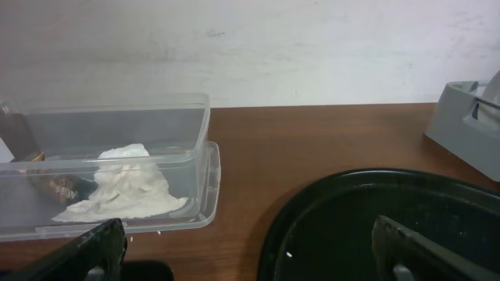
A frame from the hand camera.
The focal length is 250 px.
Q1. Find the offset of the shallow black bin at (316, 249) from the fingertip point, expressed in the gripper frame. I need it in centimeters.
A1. Shift 7.3 cm right, 15.7 cm down and 12.7 cm forward.

